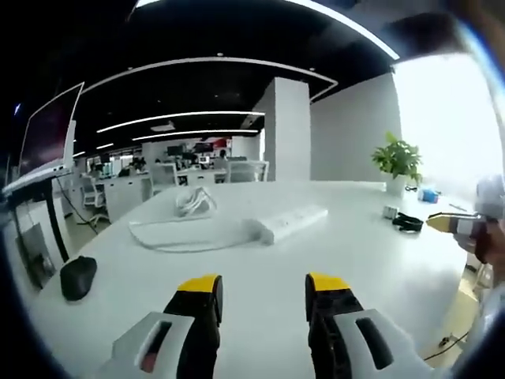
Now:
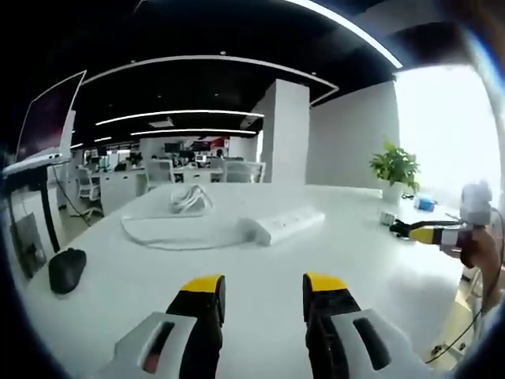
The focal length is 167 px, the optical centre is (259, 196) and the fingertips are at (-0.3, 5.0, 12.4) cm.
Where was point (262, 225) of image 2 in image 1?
[265, 225]
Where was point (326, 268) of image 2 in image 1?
[329, 265]
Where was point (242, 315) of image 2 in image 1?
[246, 312]
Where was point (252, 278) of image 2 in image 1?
[256, 276]
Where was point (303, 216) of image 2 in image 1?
[307, 213]
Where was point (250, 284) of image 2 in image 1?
[254, 282]
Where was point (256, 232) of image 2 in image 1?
[260, 231]
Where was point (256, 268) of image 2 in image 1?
[260, 267]
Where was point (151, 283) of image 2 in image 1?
[160, 285]
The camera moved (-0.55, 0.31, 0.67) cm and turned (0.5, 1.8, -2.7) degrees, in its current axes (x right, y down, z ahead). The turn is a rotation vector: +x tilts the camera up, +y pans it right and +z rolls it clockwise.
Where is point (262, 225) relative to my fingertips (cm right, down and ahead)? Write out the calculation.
Same point in image 1: (265, 225)
Lens distortion: small
Corrected for the turn = (265, 225) rotated by (-0.5, -1.8, 2.7) degrees = (258, 227)
Parallax in x = 258 − 262 = -4 px, too small to triangulate
Depth ≈ 29.1 cm
Right of the camera ≈ 0.6 cm
Down from the camera ≈ 5.2 cm
Offset = (right, down, depth) − fingertips = (0.6, 5.2, 29.1) − (-0.3, 5.0, 12.4) = (0.9, 0.2, 16.7) cm
Between the fingers? no
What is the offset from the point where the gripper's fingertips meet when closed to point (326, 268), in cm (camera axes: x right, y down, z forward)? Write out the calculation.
Same point in image 1: (329, 265)
Lens distortion: too large to triangulate
Depth ≈ 21.1 cm
Right of the camera ≈ 9.6 cm
Down from the camera ≈ 10.3 cm
Offset = (right, down, depth) − fingertips = (9.6, 10.3, 21.1) − (-0.3, 5.0, 12.4) = (9.9, 5.3, 8.7) cm
Between the fingers? no
